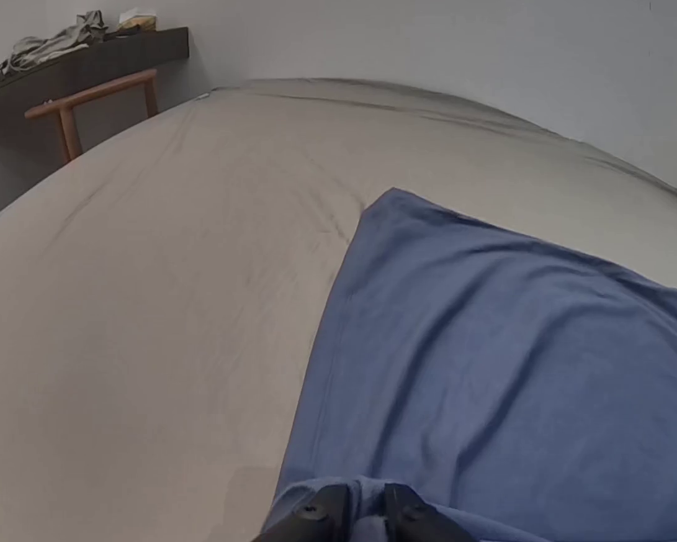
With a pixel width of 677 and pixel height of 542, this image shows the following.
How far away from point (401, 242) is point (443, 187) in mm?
186

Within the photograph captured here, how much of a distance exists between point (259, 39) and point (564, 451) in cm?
146.6

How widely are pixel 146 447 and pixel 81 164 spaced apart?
66.9 cm

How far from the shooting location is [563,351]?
0.890 feet

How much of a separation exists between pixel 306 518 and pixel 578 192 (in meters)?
0.758

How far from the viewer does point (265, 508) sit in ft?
0.541

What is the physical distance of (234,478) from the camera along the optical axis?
7.02 inches

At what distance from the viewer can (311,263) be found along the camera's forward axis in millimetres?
343

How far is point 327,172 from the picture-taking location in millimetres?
519

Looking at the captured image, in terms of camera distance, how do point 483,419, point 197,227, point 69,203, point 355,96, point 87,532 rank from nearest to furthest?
point 87,532 < point 483,419 < point 197,227 < point 69,203 < point 355,96

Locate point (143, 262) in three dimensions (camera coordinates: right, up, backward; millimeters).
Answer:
(-203, 15, -336)

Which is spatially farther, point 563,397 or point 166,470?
point 563,397

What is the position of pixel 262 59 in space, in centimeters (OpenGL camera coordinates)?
(-29.7, 81.6, -119.7)

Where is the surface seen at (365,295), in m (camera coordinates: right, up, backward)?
(0.024, -0.021, -0.311)

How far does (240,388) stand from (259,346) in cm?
4.0

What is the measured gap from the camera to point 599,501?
0.526 ft

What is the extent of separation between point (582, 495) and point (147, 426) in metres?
0.305

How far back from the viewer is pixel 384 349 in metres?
0.264

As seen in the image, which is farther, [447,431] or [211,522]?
[447,431]

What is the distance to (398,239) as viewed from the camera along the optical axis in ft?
1.268

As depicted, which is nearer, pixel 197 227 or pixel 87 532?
pixel 87 532

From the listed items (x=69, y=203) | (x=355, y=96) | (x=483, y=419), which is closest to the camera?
(x=483, y=419)

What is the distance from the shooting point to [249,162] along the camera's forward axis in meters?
0.540
